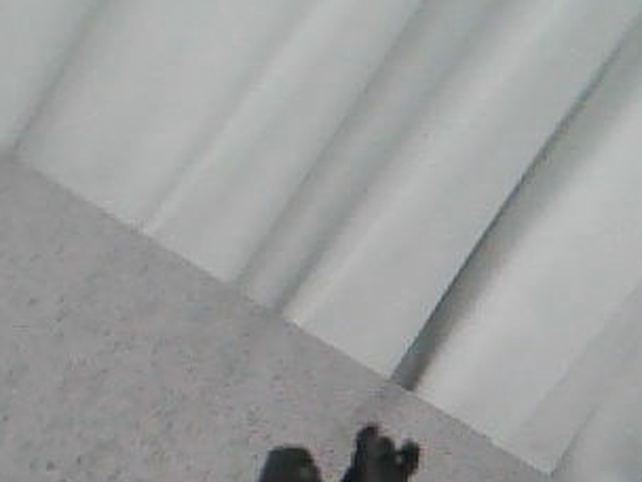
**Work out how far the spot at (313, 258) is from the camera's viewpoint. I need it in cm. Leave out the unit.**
68.3

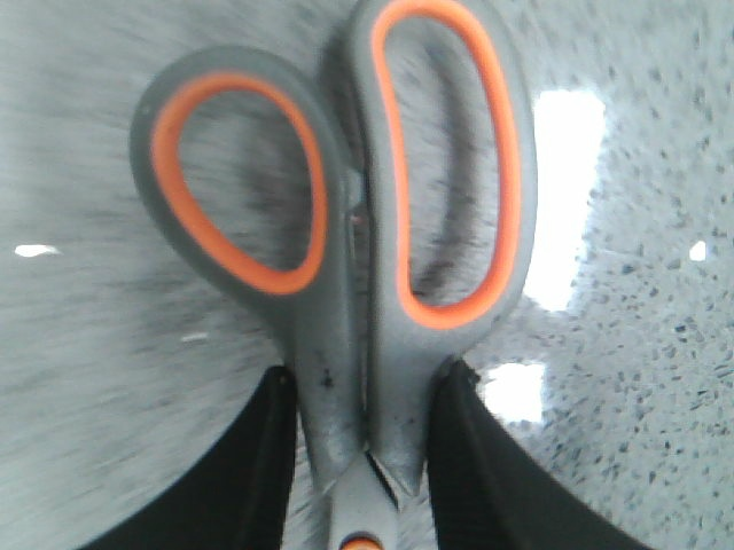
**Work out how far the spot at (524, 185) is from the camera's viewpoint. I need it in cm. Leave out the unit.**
11.9

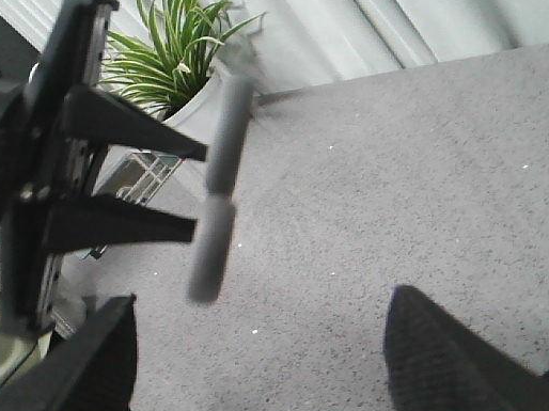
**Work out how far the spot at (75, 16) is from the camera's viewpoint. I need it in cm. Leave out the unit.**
22.7

